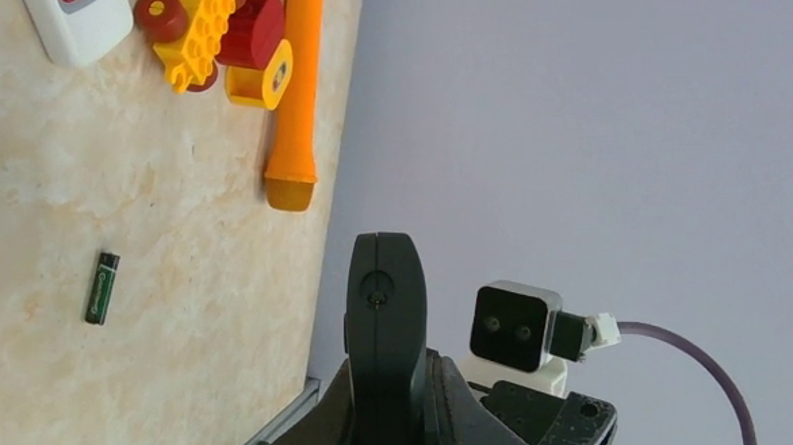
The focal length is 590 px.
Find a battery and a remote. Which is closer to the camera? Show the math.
Battery: at (107, 259), depth: about 34.4 cm
Remote: at (75, 0), depth: about 26.6 cm
Depths: 26.6 < 34.4
Closer: remote
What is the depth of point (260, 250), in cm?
58.3
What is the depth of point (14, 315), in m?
0.29
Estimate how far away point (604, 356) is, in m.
0.81
